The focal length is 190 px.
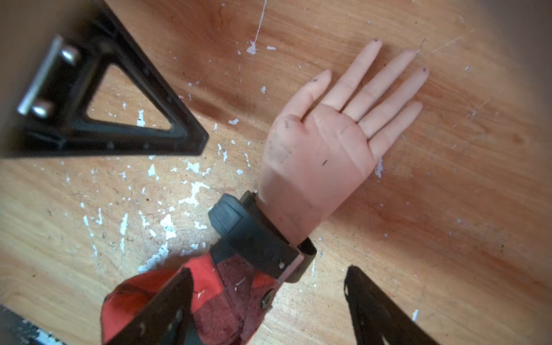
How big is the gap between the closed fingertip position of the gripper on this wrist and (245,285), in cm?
4.3

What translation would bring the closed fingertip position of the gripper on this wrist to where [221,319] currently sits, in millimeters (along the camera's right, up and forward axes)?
(-32, -39, 28)

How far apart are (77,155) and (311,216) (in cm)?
13.8

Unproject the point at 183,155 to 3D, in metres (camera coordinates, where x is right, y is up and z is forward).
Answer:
(-0.051, 0.007, 0.114)

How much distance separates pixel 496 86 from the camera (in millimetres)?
194

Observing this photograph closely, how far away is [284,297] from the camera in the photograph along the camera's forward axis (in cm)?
19.2

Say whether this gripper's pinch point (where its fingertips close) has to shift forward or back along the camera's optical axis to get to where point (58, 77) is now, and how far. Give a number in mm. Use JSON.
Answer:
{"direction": "back", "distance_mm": 24}

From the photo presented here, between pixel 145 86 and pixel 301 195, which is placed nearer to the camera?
pixel 145 86

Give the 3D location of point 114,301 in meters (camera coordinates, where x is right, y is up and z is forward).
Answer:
(-0.118, -0.095, 0.147)

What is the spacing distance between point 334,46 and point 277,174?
0.492ft

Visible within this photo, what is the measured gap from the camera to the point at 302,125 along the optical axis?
0.521ft

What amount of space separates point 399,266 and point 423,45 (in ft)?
0.690

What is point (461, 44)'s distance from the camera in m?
0.198

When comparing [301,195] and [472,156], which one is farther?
[472,156]

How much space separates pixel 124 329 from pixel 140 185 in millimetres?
174

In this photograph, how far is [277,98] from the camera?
20.5cm

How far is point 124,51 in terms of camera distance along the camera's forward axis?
87mm

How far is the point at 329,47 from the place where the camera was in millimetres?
205

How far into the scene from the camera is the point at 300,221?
0.148 meters

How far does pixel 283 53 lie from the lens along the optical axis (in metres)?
0.207

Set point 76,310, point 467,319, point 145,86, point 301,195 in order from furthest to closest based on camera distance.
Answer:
1. point 76,310
2. point 467,319
3. point 301,195
4. point 145,86

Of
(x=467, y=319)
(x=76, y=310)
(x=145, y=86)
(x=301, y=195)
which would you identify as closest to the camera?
(x=145, y=86)

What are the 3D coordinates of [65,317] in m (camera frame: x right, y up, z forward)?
(-0.214, -0.146, 0.202)

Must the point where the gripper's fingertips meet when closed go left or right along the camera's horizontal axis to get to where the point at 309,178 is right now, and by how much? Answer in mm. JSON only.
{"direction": "right", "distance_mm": 30}

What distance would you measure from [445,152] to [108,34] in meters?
0.270

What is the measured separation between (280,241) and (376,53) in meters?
0.172
